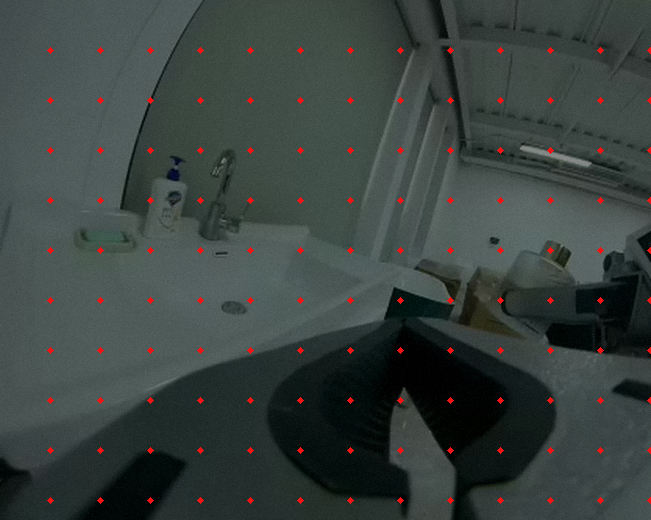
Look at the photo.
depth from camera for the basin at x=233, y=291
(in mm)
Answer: 751mm
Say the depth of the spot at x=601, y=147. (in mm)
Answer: 1601mm
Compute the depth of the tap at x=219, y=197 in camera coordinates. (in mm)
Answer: 688mm
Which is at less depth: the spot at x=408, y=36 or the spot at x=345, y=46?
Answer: The spot at x=345, y=46
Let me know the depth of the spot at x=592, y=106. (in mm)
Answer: 1219mm
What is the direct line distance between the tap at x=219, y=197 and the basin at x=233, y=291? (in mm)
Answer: 279mm
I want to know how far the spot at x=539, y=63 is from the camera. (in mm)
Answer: 1177mm
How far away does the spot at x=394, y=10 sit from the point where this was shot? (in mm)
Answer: 1103mm
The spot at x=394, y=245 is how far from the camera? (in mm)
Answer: 2831mm
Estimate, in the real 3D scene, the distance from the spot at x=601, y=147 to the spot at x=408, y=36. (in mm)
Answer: 3306mm
